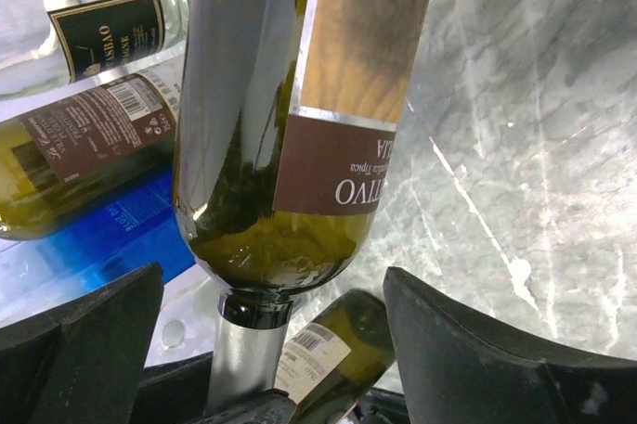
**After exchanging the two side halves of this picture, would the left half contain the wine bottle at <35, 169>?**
no

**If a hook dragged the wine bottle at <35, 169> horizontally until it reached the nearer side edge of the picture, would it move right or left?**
left

